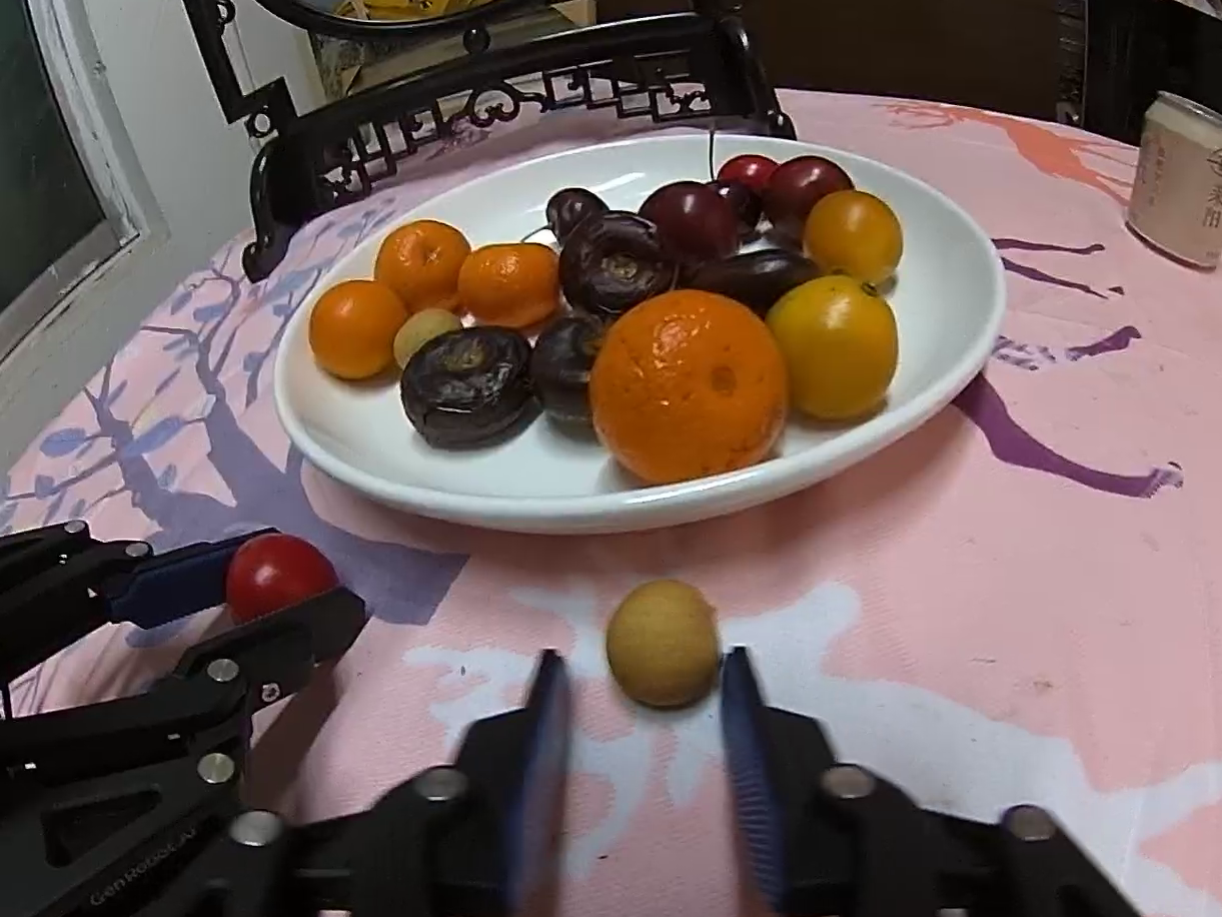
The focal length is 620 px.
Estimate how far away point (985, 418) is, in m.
0.165
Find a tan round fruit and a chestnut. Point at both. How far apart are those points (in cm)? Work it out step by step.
Tan round fruit: pixel (661, 633), depth ≈ 11.9 cm
Chestnut: pixel (465, 383), depth ≈ 16.5 cm
Difference across the image ≈ 8.0 cm
Depth difference = 16.5 - 11.9 = 4.6 cm
Total distance = √(difference across the image² + depth difference²) = √(8.0² + 4.6²) = 9.2 cm
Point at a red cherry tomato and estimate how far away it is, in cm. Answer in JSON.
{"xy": [277, 574], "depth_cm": 13.6}
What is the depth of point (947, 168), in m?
0.298
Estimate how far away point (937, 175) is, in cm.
29.2
